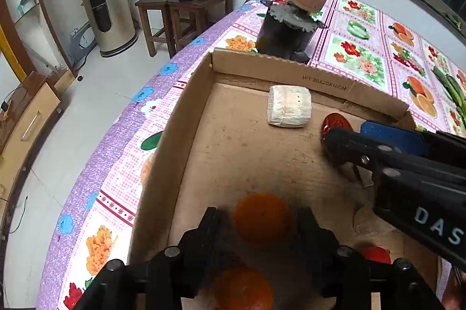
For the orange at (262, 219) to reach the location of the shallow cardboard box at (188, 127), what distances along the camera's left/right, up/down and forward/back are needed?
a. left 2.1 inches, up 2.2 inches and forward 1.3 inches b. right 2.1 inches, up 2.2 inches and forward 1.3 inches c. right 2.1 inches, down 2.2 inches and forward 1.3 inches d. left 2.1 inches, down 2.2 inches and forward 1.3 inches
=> a
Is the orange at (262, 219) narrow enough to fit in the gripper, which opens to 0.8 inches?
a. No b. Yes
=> a
